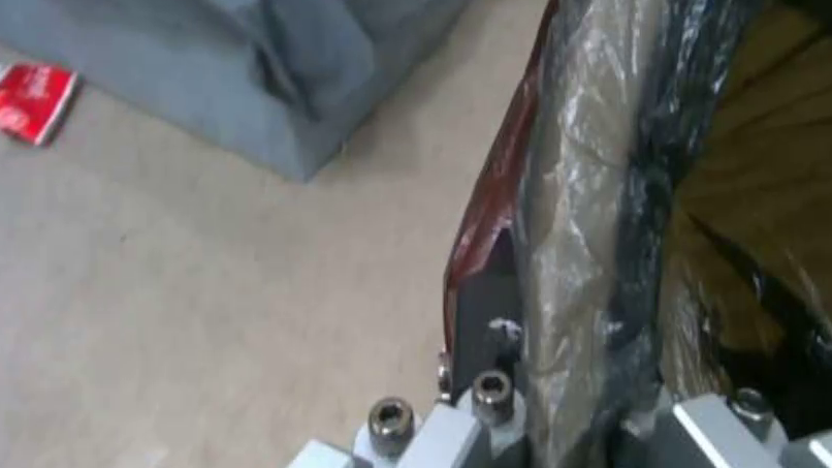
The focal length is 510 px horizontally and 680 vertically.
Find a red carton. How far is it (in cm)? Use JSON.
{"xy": [31, 102], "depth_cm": 86.3}
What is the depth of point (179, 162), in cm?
80.1
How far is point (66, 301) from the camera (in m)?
0.645
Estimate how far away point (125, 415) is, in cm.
54.9
